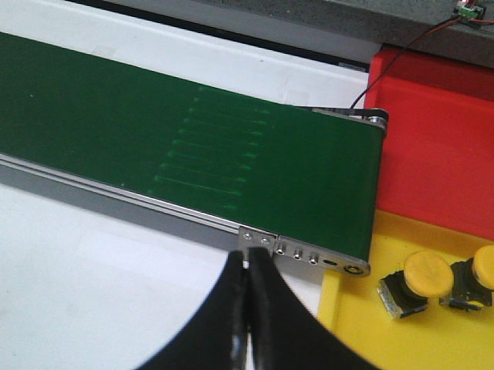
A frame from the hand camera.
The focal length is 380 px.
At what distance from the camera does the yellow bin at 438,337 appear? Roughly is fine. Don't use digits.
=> three hundred forty-nine millimetres
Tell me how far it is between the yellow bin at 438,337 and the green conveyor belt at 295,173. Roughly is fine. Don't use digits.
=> one hundred ninety-eight millimetres
